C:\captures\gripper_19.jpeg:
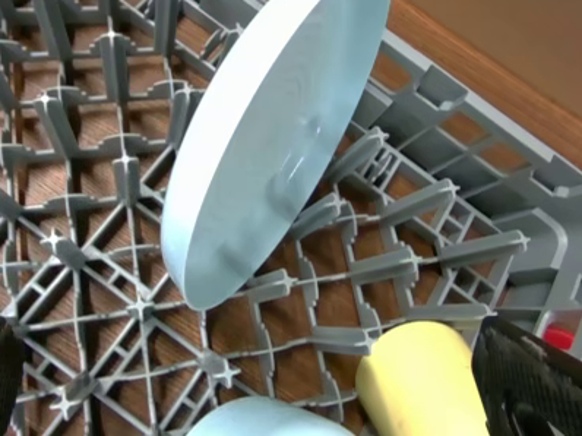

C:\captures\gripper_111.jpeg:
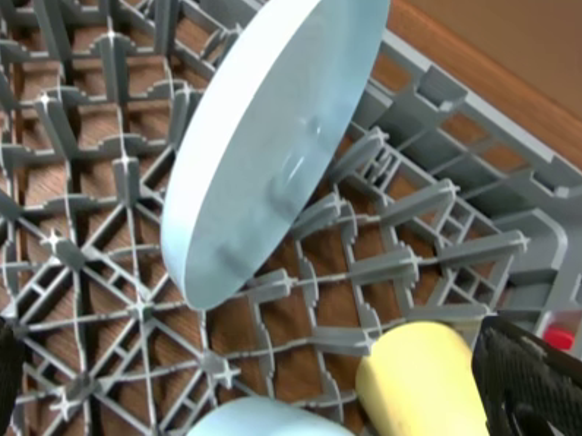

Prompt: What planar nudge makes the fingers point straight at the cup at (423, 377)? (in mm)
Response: Right 93 mm, then down 134 mm

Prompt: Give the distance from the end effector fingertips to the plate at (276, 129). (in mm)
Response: Around 193 mm

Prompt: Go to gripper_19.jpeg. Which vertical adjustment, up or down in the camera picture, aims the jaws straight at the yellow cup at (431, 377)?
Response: Down

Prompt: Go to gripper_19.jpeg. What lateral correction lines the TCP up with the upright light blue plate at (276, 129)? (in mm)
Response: Right 18 mm

